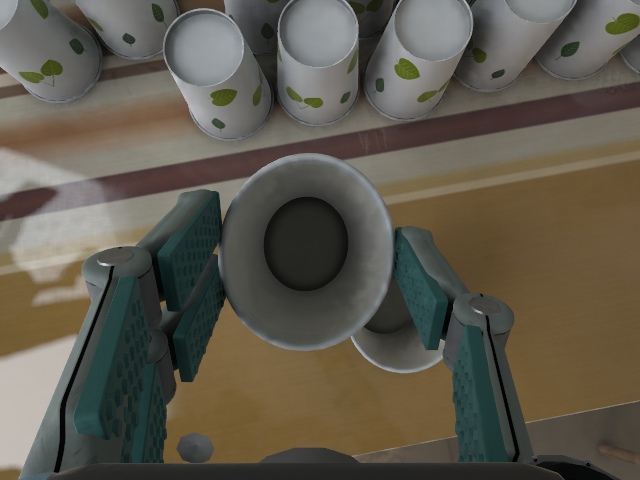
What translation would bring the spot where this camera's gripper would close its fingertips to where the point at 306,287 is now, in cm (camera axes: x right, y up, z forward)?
(-0.4, -1.7, 7.8)

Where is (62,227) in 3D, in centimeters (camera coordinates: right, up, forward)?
(-21.4, 1.0, 31.4)

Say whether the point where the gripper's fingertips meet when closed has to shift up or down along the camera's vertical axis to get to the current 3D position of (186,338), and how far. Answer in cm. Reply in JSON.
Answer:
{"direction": "down", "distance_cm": 1.8}

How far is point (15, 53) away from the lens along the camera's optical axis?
26.0 centimetres

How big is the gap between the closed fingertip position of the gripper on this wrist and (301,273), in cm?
7.8

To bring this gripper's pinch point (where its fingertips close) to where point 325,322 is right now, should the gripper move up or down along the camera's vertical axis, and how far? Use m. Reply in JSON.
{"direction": "down", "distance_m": 0.025}

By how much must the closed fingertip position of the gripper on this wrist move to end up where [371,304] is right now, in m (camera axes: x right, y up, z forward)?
(0.023, -0.015, 0.009)

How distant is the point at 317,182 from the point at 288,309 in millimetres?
60

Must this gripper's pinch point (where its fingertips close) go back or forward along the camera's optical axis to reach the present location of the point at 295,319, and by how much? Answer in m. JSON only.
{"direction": "forward", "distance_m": 0.032}

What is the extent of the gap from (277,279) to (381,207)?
0.299 ft

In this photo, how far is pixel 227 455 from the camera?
306mm

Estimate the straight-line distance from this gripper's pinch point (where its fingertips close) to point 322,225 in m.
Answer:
0.079

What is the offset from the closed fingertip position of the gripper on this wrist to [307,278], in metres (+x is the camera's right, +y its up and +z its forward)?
(-0.003, -0.012, 0.078)

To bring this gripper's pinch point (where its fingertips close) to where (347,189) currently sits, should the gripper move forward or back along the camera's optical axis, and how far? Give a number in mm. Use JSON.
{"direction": "forward", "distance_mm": 28}

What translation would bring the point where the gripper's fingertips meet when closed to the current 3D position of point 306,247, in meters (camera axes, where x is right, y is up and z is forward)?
(-0.004, 0.005, 0.077)

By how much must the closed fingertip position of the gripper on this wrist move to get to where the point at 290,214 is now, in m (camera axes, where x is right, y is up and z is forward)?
(-0.012, 0.024, 0.076)

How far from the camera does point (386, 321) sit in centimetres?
30.6

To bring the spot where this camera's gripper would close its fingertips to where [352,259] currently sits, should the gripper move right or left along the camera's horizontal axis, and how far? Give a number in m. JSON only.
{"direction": "right", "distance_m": 0.021}

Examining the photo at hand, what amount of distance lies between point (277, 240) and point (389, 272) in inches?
3.39

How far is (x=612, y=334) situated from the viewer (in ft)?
1.029
